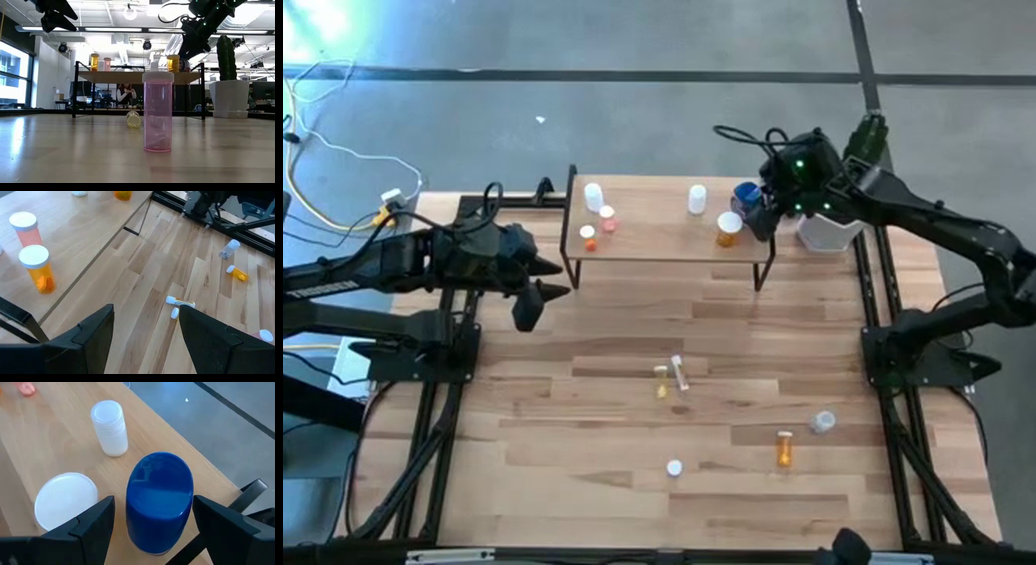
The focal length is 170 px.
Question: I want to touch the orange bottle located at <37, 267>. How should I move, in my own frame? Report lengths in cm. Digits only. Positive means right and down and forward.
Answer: -10.5, -1.6, 5.9

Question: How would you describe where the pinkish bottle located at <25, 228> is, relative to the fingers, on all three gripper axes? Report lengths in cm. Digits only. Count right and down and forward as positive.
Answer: -13.1, -5.2, 9.2

